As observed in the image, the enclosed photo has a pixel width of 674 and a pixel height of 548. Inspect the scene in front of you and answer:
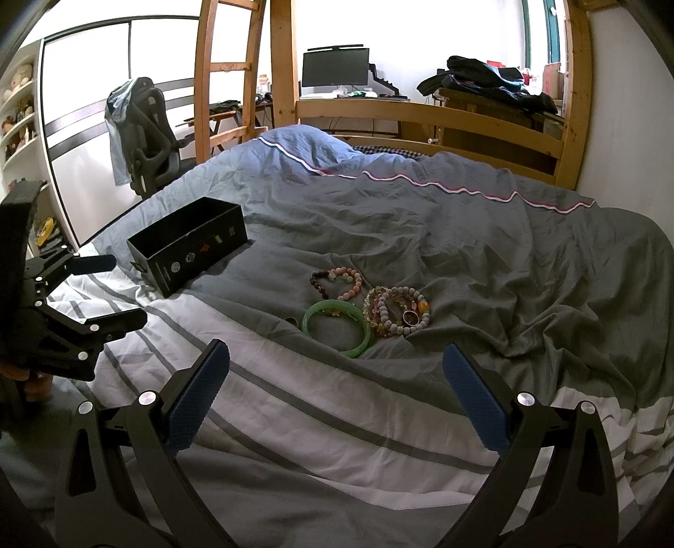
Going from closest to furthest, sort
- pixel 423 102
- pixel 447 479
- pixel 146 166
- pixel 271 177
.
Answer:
1. pixel 447 479
2. pixel 271 177
3. pixel 146 166
4. pixel 423 102

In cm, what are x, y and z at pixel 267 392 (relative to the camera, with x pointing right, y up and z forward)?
(-6.0, -10.2, 20.1)

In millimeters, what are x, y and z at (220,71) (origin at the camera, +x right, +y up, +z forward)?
(-377, 650, 587)

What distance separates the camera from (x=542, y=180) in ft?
2.206

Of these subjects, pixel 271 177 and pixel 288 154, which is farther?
pixel 288 154

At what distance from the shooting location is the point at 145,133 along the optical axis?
1.024 meters

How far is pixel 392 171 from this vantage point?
0.566 m

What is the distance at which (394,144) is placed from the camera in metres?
0.802

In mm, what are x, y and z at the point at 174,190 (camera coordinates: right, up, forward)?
(-363, 182, 477)

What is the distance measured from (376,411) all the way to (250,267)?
0.830 feet

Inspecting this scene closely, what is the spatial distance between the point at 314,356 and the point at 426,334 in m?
0.116

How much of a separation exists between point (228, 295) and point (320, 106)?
0.802 metres

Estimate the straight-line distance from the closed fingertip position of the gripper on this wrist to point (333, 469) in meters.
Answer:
0.116

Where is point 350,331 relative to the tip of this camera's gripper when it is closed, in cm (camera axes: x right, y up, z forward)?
(1.3, -2.7, 14.7)

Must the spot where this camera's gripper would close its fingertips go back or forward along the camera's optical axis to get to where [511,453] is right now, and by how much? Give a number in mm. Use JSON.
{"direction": "back", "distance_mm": 87}

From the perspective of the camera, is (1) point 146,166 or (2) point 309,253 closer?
(2) point 309,253

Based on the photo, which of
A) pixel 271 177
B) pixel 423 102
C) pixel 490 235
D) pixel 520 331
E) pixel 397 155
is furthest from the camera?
pixel 423 102

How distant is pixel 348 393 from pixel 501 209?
44.0 cm

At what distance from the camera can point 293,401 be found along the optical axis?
0.196 meters

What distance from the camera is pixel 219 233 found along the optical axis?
1.177 ft

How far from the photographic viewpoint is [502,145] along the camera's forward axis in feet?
2.345

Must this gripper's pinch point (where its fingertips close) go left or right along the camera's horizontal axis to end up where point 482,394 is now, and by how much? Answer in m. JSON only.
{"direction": "right", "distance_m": 0.047}

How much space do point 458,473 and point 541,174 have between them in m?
0.959

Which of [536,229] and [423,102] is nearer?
[536,229]

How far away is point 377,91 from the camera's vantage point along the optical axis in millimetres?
1610

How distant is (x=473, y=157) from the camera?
0.733 metres

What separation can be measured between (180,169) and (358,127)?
136.7cm
